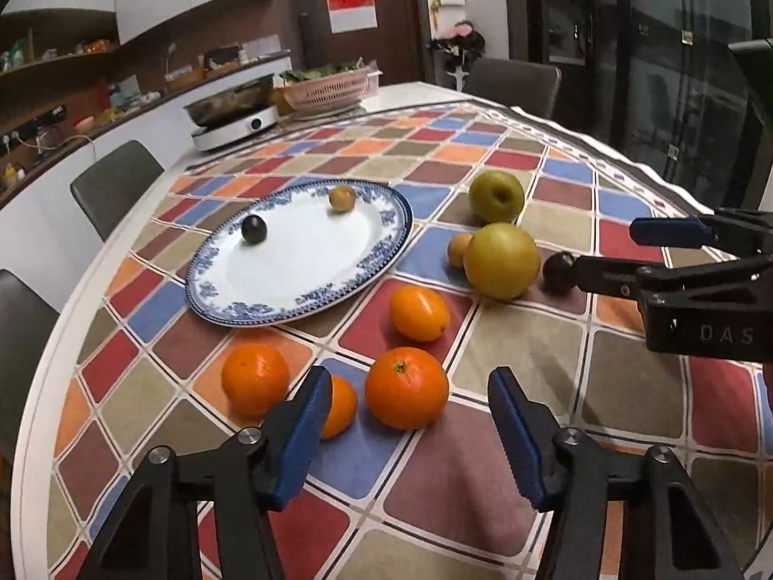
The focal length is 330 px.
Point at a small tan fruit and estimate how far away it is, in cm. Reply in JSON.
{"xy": [453, 252], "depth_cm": 23.4}
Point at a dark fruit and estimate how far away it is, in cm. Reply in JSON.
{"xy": [254, 231], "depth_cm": 29.2}
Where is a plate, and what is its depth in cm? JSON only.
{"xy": [316, 257], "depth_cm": 27.2}
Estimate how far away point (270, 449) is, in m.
0.074
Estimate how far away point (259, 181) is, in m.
0.444
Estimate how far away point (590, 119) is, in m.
1.364
